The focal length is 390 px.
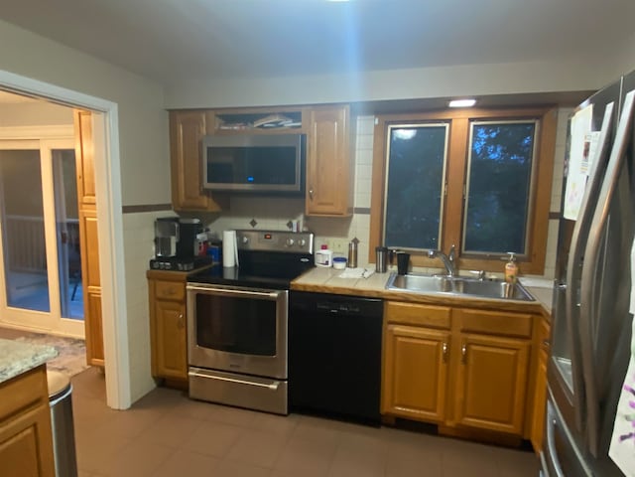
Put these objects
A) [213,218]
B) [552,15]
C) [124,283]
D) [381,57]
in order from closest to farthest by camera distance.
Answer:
[552,15], [381,57], [124,283], [213,218]

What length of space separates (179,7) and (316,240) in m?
1.86

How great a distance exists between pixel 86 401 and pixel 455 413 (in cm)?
253

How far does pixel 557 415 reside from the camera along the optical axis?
45.7 inches

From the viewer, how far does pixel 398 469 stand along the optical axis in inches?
84.0

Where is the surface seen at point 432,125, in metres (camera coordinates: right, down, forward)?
(0.84, -0.82, 2.82)

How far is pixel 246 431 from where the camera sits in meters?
2.45

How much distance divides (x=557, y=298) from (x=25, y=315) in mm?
4910

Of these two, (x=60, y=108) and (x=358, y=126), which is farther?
(x=60, y=108)

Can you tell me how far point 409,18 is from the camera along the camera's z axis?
1.73 metres

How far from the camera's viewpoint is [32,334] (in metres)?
4.01

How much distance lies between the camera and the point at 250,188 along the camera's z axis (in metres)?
2.81

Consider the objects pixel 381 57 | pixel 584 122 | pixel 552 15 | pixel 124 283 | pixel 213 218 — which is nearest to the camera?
pixel 584 122

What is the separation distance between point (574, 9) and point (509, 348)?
171cm

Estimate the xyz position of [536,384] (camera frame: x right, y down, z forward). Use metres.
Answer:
(1.24, 0.82, 2.19)

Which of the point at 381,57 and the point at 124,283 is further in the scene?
the point at 124,283

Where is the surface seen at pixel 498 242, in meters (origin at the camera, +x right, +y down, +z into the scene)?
(1.32, 0.03, 2.81)

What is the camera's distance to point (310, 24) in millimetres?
1817

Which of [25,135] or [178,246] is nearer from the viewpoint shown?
[178,246]

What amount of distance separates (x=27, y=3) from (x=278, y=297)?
1909 mm

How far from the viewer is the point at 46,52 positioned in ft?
6.72

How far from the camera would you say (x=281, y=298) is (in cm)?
252

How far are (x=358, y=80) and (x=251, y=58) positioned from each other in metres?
0.71
